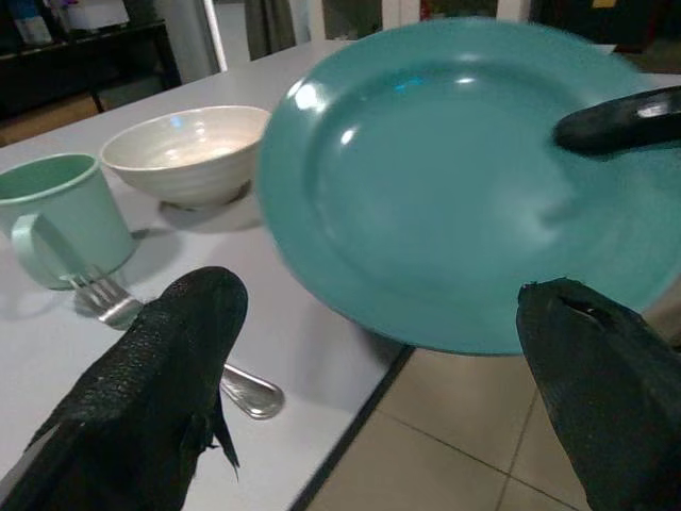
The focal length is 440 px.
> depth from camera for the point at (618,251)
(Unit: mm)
196 mm.
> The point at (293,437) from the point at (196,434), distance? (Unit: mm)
Close to 147 mm.
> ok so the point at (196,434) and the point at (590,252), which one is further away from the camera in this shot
Farther: the point at (590,252)
